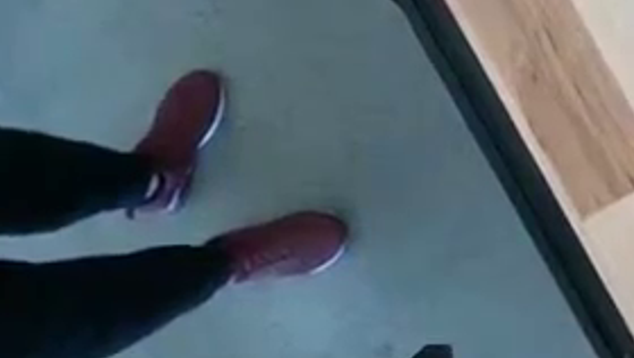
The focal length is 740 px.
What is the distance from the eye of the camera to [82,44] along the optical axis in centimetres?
150.3

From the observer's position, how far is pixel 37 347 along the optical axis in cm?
83.0

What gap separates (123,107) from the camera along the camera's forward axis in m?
1.47

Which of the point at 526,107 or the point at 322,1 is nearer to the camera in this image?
the point at 526,107

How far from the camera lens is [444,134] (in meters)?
1.16

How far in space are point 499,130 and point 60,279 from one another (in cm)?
67.3

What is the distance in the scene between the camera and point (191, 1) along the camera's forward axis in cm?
138.4

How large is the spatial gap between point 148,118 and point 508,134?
3.796ft

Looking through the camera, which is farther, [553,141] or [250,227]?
[250,227]

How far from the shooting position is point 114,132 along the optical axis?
1.48 metres

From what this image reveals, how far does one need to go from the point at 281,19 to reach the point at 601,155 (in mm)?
1015

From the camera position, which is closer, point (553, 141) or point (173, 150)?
point (553, 141)

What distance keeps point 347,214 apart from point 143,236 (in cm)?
42.6

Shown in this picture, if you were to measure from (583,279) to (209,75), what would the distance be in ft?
3.55

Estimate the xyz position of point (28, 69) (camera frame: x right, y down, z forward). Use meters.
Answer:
(-0.533, -0.202, 1.572)

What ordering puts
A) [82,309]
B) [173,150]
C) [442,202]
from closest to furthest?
[82,309], [442,202], [173,150]

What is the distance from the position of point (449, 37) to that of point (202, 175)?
1.06 meters

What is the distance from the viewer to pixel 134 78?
1.45m

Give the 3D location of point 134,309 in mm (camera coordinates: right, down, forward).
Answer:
(-221, 166, 971)

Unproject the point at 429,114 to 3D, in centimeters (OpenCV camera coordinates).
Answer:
(18.1, -10.2, 117.6)

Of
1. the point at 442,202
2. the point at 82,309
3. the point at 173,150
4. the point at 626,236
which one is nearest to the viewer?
the point at 626,236

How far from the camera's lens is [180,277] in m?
1.06

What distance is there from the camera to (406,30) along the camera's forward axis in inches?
46.81
